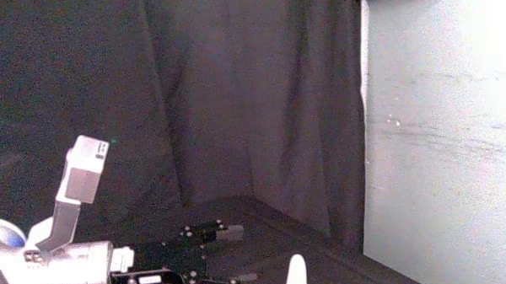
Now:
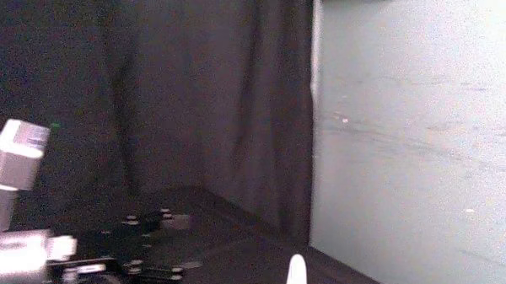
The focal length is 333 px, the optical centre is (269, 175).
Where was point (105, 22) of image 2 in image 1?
[157, 40]
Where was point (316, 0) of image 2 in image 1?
[364, 1]
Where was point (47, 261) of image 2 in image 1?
[111, 272]
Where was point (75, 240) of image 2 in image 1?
[133, 251]
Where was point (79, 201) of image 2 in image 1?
[136, 213]
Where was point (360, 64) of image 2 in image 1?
[413, 63]
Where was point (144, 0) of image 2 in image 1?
[192, 16]
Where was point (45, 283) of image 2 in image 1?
out of view
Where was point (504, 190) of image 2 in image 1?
out of view
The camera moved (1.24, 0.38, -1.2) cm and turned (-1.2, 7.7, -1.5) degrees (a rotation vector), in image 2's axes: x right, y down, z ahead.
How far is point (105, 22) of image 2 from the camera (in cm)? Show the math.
Match in image 1: (157, 40)
Lens distortion: small
With the camera's turn undone = (157, 40) rotated by (1.2, -7.7, 1.5) degrees = (107, 20)
Disparity in x = 107 - 105 = 2 px, too small to triangulate
Estimated depth ≈ 68.9 cm
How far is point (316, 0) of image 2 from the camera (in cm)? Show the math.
Match in image 1: (364, 1)
Lens distortion: small
With the camera's turn undone = (364, 1) rotated by (1.2, -7.7, 1.5) degrees = (322, -1)
Disparity in x = 322 - 316 = 6 px, too small to triangulate
Estimated depth ≈ 83.2 cm
